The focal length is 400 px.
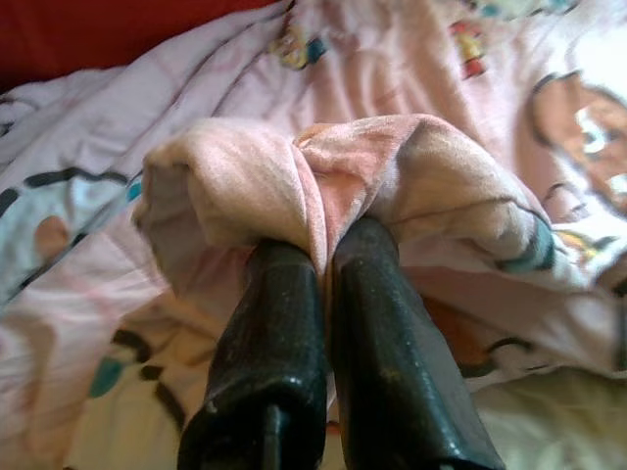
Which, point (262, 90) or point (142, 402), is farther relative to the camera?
point (262, 90)

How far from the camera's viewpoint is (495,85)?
0.509m

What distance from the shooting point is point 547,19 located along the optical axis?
60.4 cm

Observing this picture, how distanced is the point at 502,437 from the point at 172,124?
0.398 metres

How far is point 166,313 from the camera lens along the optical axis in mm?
269

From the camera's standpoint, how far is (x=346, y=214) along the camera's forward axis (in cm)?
8.1

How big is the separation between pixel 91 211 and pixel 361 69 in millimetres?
358

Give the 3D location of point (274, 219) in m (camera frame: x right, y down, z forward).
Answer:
(-0.007, -0.003, 0.078)

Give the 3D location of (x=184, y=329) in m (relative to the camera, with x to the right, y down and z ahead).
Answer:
(-0.086, 0.067, 0.274)

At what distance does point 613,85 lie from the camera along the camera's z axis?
1.696ft

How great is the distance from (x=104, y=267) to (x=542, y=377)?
367mm

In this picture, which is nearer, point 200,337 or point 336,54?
point 200,337

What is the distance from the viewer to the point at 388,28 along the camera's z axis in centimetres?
55.6

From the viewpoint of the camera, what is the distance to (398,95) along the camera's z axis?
0.477m

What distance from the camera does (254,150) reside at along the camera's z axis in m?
0.085

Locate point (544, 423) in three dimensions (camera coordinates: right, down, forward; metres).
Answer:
(0.183, 0.147, 0.302)

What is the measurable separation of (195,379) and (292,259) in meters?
0.219

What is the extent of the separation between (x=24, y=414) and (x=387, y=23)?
0.608 metres

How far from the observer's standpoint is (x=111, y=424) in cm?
24.4

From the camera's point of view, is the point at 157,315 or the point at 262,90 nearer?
the point at 157,315

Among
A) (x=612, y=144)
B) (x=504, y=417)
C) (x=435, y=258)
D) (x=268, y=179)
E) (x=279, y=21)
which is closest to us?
(x=268, y=179)

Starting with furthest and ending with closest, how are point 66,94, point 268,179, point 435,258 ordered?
point 66,94
point 435,258
point 268,179

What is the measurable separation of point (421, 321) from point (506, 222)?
0.051 metres
